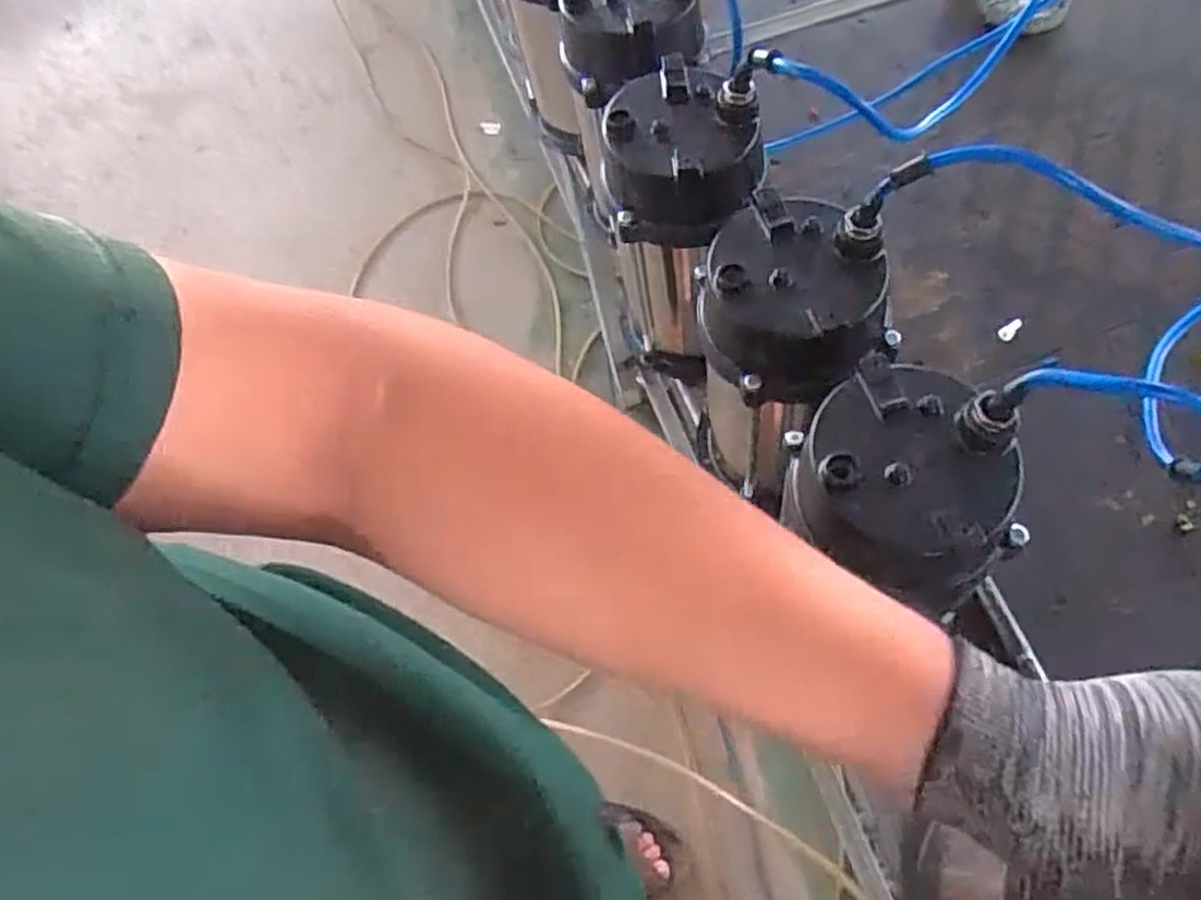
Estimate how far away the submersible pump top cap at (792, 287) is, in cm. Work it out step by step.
Opposite edges: (792, 197), (792, 404)
Actual size ≈ 13.1 cm
Apparent size = 404 − 197 = 207 px
Focal length ≈ 800 px
Depth = focal length × actual size ÷ apparent size = 800 × 13.1 ÷ 207 = 50.6 cm
